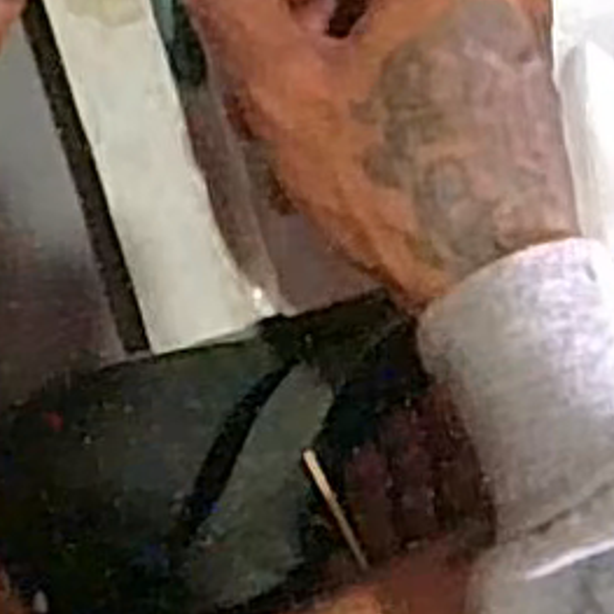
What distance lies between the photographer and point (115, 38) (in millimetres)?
409

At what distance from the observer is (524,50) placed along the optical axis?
34.3cm

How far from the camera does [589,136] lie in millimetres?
447

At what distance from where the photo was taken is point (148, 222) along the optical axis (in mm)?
419

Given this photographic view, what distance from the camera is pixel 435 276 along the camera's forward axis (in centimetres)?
32.2

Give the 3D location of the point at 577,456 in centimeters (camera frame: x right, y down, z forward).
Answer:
(5.6, 3.1, 30.8)

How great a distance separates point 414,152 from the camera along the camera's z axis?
32.4cm

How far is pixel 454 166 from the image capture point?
32.2 cm

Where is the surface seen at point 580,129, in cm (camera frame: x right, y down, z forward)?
(8.4, -5.4, 44.7)

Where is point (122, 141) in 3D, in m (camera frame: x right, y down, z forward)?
(-0.052, -0.047, 0.415)

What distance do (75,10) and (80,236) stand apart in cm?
7.7

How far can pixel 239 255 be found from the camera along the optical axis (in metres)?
0.424

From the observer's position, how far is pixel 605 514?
0.987 ft
